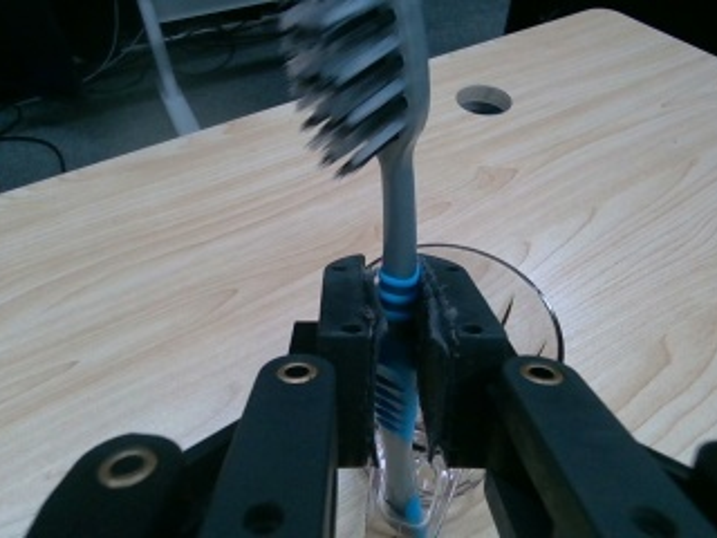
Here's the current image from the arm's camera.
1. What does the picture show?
A black gripper holds a grey and blue toothbrush upright at a clear glass on a light wooden table.
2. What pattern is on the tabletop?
It has a light wood-grain pattern.
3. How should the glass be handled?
Handle it gently and keep it upright, since it could tip over or break.
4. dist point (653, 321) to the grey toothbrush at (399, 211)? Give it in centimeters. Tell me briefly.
26.6 centimetres or so.
